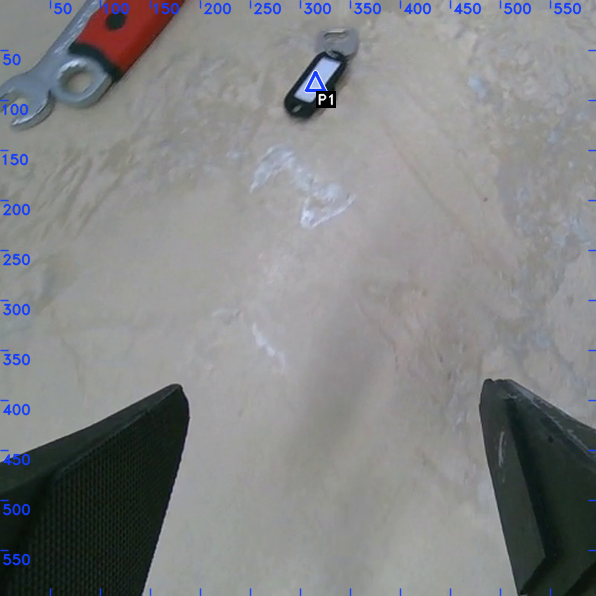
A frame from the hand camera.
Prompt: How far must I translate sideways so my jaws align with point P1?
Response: 2.2 centimeters left.

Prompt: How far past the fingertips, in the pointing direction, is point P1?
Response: Still 21.5 centimeters.

